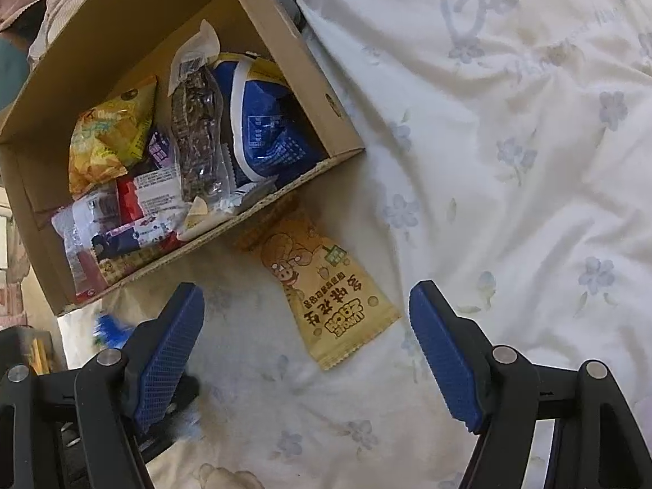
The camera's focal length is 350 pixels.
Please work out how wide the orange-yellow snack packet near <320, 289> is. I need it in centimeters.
5.1 cm.
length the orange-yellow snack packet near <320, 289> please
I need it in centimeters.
9.6 cm.
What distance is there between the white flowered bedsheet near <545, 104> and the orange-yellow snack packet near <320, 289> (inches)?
6.9 in.
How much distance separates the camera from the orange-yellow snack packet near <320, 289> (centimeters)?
20.6 cm.
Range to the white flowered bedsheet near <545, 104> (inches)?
6.3 in.
